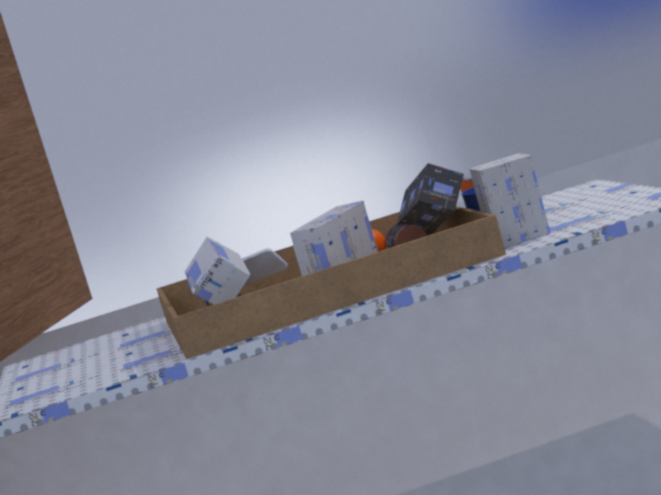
**Question:** the box at (430,198) further than 5m from cam
**Answer:** no

**Question:** For this image, determine the depth of point (21,447).
**Answer:** Approximately 4.50m.

**Question:** Tell me how much more distant point (287,268) is than point (179,327).
**Answer:** 0.43m.

**Question:** Given point (398,432) and point (7,38), return the one closer to the camera.
**Answer:** Point (398,432) is the nearer one.

**Question:** the depth at point (298,273)?
**Answer:** Close to 2.65m.

**Question:** Estimate how far from the lens point (479,215) is.
**Answer:** 2.38m, roughly.

